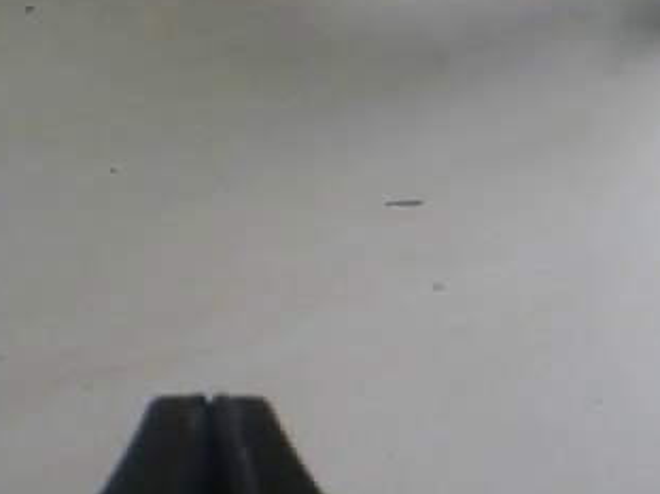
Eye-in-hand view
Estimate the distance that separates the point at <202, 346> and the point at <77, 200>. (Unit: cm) 6.4cm
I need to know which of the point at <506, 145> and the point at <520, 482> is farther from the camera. the point at <506, 145>
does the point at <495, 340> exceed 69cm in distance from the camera no
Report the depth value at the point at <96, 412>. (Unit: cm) 30.8cm
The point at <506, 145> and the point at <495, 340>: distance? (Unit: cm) 7.7cm
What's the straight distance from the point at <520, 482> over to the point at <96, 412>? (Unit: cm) 13.3cm
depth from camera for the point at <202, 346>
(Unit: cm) 32.6cm
